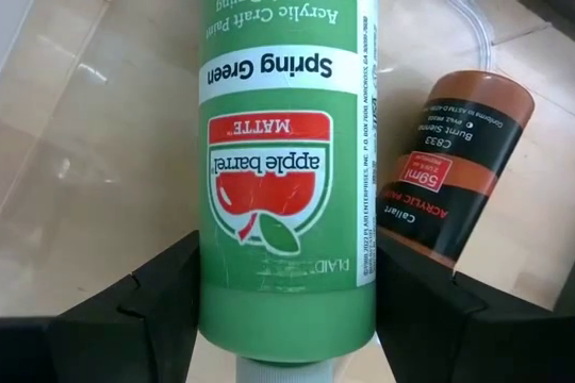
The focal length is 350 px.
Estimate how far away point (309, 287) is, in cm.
7.4
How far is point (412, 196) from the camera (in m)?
0.12
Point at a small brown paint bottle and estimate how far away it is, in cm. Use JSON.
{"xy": [478, 107], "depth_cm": 11.7}
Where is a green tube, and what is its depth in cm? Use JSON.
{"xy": [286, 79], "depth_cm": 7.2}
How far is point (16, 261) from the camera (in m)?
0.12
